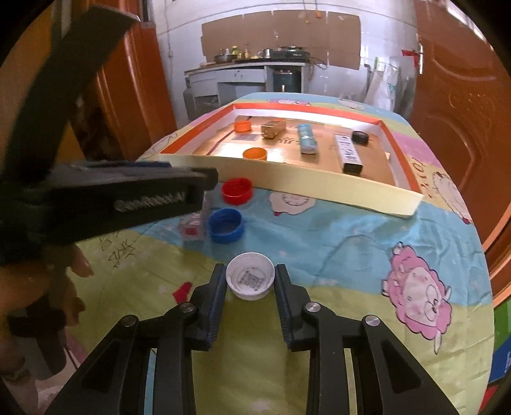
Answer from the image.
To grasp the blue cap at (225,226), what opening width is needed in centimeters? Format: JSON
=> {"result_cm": 2.9}
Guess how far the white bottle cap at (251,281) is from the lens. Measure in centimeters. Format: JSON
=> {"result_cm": 11.7}
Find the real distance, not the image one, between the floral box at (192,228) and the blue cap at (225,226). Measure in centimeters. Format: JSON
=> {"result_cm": 2.9}
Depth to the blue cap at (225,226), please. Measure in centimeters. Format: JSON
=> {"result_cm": 16.6}
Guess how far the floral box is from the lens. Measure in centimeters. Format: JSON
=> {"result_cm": 15.4}
